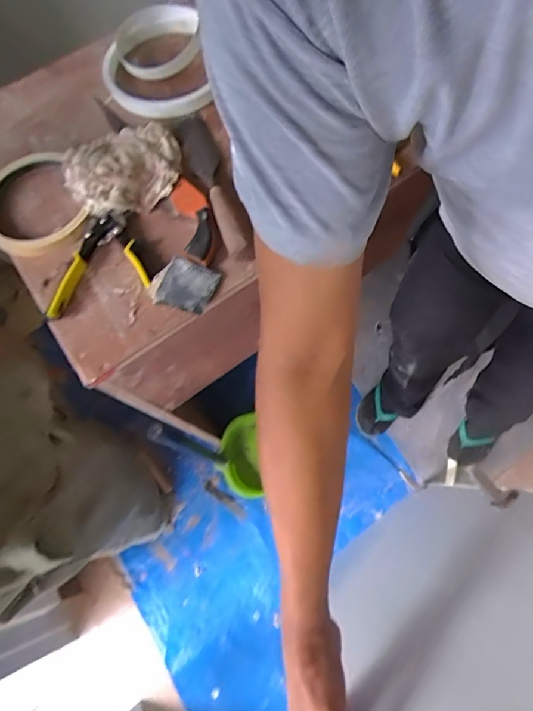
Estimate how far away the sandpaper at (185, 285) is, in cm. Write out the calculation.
Opposite edges: (155, 276), (212, 298)
Physical size across the line of sight ≈ 8.8 cm
Size in pixels = √((212 − 155)² + (298 − 276)²) = 61 px
Focal length ≈ 440 px
Distance = focal length × physical size ÷ size in pixels = 440 × 8.8 ÷ 61 = 63.5 cm
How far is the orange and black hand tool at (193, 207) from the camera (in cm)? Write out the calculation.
Opposite edges: (180, 176), (208, 265)
Physical size across the line of sight ≈ 14.0 cm
Size in pixels = √((208 − 180)² + (265 − 176)²) = 93 px
Distance = focal length × physical size ÷ size in pixels = 440 × 14.0 ÷ 93 = 66.2 cm
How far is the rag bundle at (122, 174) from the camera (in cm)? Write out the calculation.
Opposite edges: (62, 166), (182, 166)
Physical size across the line of sight ≈ 19.1 cm
Size in pixels = 182 − 62 = 120 px
Distance = focal length × physical size ÷ size in pixels = 440 × 19.1 ÷ 120 = 70.0 cm
